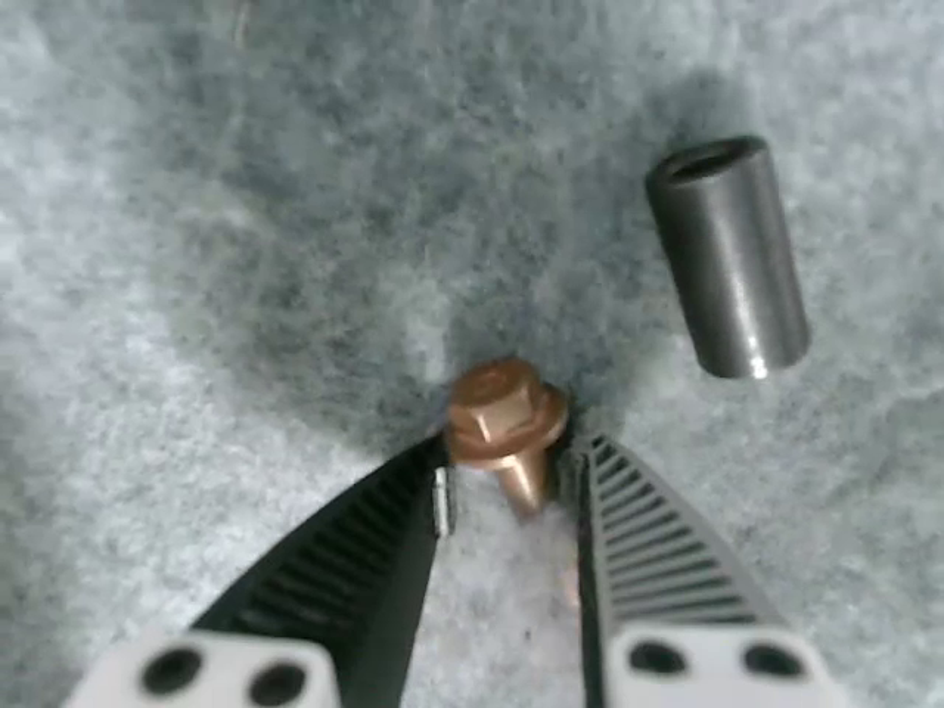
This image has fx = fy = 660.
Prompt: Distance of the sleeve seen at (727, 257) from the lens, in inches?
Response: 4in.

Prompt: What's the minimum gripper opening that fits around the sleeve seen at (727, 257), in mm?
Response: 18mm.

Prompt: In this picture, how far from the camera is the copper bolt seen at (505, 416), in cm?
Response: 11cm.

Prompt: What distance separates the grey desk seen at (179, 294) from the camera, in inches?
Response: 4in.

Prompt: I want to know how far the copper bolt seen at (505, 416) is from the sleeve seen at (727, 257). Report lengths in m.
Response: 0.04m.

